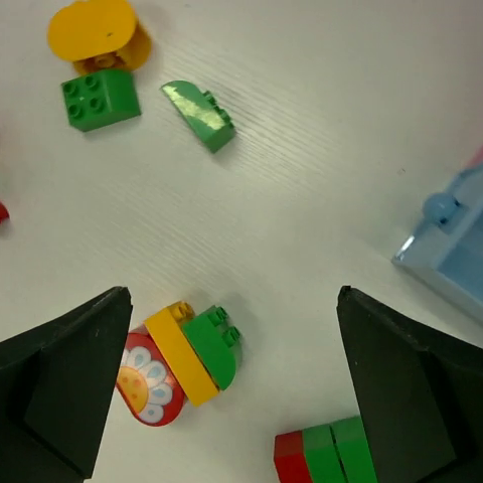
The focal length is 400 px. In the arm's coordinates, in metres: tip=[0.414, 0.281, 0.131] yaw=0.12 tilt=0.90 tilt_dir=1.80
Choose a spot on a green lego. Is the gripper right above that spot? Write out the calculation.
Green lego: at (100, 100)
Spot straight below the gripper: (258, 276)
Offset right in the picture: about -0.104 m
Offset up in the picture: about 0.120 m
Picture right, in the arm's axes = (cos(yaw), sin(yaw)) = (cos(0.12), sin(0.12)) = (0.993, 0.120)
Picture up, in the arm's axes = (-sin(yaw), cos(yaw)) = (-0.120, 0.993)
Move = offset right * picture right + offset up * picture up = -0.104 * (0.993, 0.120) + 0.120 * (-0.120, 0.993) = (-0.118, 0.107) m
New position = tip + move = (0.414, 0.281) + (-0.118, 0.107) = (0.296, 0.388) m
Distance to move = sqrt((-0.118)^2 + 0.107^2) = 0.159 m
Lined up (within 0.02 m)? 0.159 >= 0.02, so no
